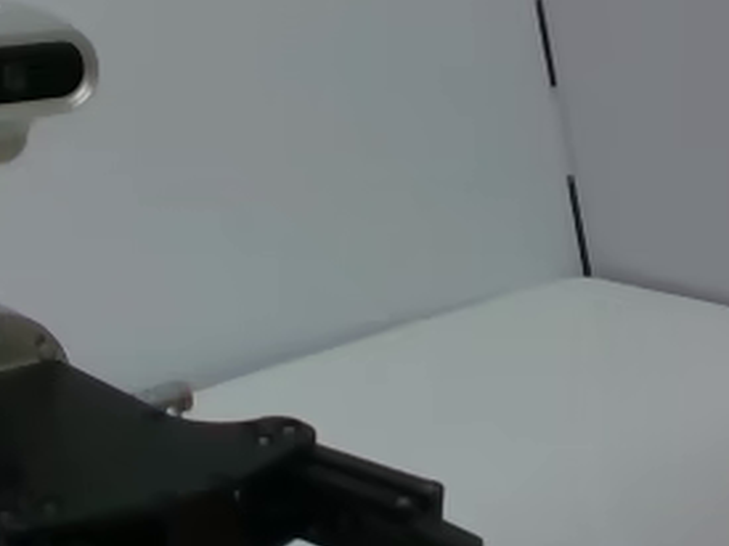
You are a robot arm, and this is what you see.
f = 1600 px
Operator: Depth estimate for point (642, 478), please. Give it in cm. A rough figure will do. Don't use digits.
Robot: sixty-eight centimetres
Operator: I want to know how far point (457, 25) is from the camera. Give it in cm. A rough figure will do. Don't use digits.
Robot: ninety-seven centimetres
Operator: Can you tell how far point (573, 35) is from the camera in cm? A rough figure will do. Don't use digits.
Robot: ninety-six centimetres
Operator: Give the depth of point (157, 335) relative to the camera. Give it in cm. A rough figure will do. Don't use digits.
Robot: ninety-three centimetres
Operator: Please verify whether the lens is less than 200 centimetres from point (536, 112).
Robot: yes
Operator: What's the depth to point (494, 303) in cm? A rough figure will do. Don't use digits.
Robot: one hundred one centimetres
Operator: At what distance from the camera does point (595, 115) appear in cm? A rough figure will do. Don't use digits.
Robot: ninety-six centimetres
